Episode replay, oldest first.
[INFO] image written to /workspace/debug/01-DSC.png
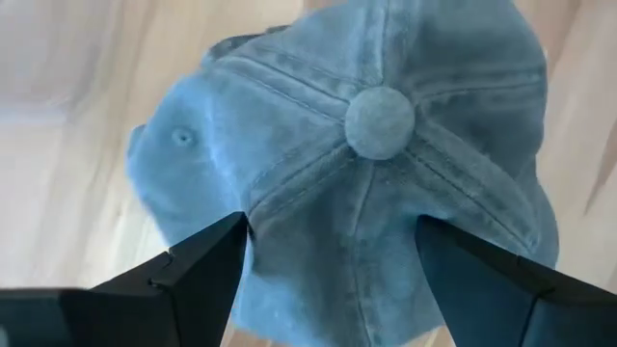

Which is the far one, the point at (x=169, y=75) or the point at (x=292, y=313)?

the point at (x=169, y=75)

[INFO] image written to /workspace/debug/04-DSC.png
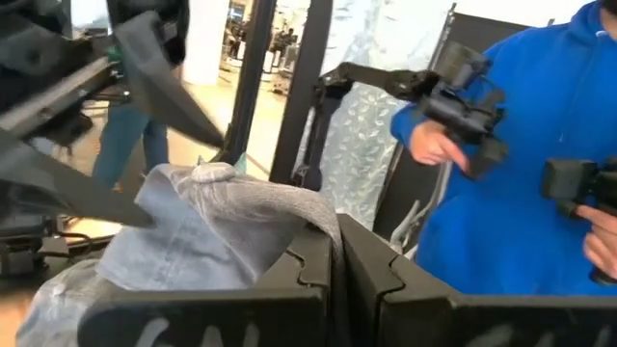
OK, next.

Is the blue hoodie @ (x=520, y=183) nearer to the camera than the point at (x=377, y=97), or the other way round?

the blue hoodie @ (x=520, y=183)

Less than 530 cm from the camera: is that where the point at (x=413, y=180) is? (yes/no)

yes

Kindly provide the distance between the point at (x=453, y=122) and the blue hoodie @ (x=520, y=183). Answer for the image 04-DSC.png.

21.4 cm

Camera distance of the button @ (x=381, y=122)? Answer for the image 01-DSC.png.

9.5 cm

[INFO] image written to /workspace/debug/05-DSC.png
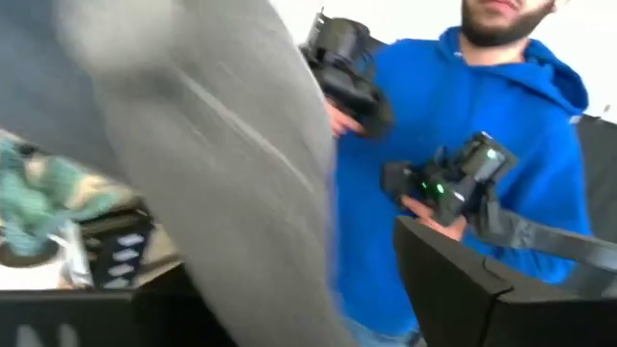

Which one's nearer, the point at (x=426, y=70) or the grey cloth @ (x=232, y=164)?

the grey cloth @ (x=232, y=164)

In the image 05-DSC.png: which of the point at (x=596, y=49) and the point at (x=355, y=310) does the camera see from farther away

the point at (x=596, y=49)

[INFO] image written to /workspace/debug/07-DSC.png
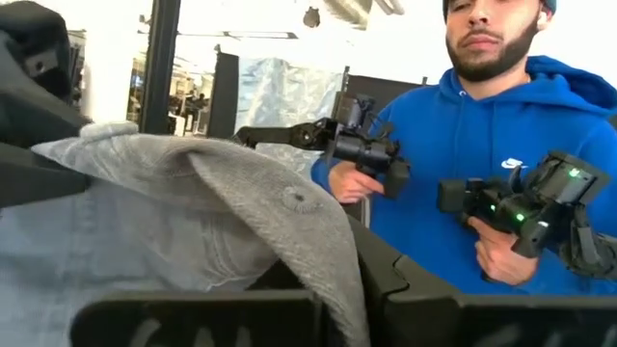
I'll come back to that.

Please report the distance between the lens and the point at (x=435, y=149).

69.7 cm

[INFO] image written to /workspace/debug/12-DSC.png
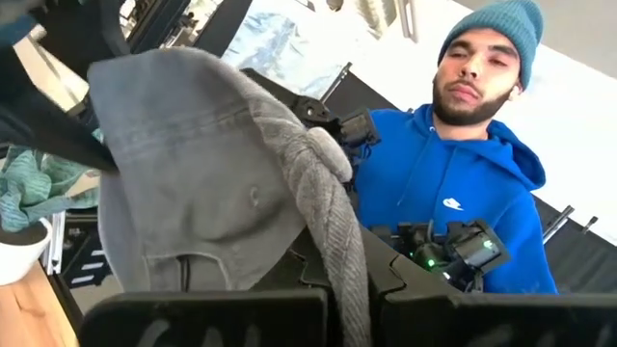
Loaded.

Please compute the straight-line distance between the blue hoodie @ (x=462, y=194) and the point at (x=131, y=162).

69.0 cm

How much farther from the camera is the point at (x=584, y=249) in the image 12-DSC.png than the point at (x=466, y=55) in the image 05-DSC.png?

131.4 cm

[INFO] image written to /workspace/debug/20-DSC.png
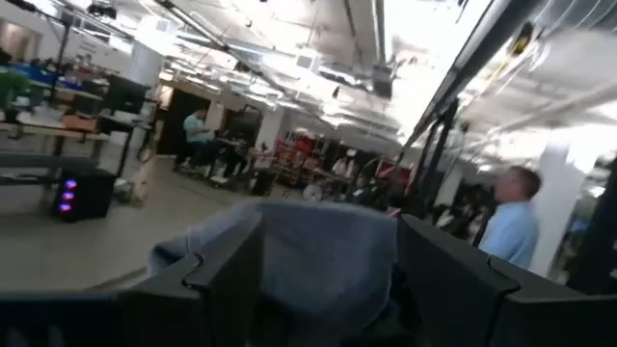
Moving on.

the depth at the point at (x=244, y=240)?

8.2 cm

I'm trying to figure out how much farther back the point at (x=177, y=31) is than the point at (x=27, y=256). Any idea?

255.3 cm

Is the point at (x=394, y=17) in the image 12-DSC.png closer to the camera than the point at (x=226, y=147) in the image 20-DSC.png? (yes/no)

yes

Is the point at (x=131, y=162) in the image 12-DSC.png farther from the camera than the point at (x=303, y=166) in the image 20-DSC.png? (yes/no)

no

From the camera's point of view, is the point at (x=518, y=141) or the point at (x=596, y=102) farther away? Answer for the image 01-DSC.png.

the point at (x=596, y=102)

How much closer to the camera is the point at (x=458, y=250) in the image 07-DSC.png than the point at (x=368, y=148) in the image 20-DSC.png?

458.7 cm

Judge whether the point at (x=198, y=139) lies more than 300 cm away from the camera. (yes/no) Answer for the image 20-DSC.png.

yes

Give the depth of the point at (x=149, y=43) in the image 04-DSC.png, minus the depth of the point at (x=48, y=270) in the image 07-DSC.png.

3.5 cm

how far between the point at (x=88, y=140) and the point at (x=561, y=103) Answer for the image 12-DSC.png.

306.1 cm

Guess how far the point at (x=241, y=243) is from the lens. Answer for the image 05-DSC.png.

6.3 cm

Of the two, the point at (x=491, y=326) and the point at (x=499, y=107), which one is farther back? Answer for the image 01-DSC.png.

the point at (x=499, y=107)

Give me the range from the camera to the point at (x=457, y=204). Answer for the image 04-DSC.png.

75.6 cm

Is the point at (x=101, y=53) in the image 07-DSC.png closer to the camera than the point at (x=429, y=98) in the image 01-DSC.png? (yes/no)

no

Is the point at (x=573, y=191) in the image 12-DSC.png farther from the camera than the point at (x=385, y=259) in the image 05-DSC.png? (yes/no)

yes

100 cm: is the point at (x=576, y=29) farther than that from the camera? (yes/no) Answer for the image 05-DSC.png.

yes

